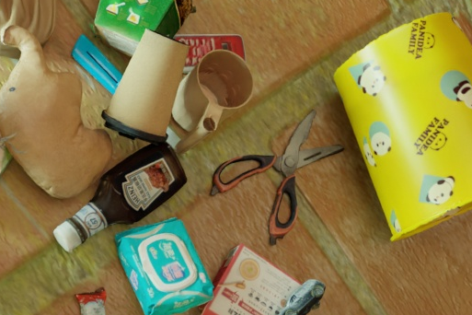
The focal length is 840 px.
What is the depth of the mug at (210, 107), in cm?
115.0
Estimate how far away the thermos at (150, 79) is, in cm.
109.2
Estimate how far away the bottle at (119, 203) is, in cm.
112.9
